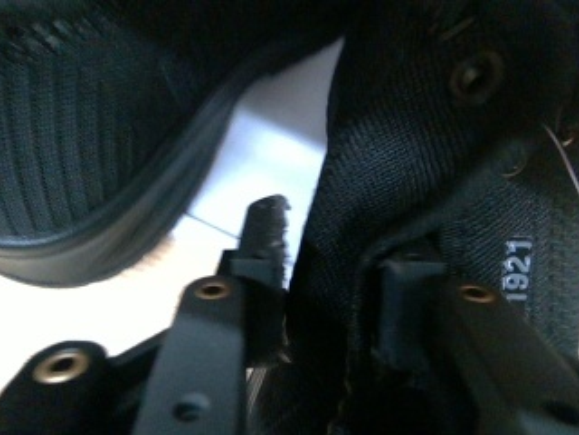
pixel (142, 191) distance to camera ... 13.4 cm
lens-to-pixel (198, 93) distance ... 13.3 cm
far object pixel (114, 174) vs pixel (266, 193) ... pixel (266, 193)
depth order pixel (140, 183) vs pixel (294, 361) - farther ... pixel (140, 183)
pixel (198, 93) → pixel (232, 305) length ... 8.8 cm
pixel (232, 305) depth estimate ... 6.9 cm
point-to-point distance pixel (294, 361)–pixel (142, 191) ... 7.9 cm
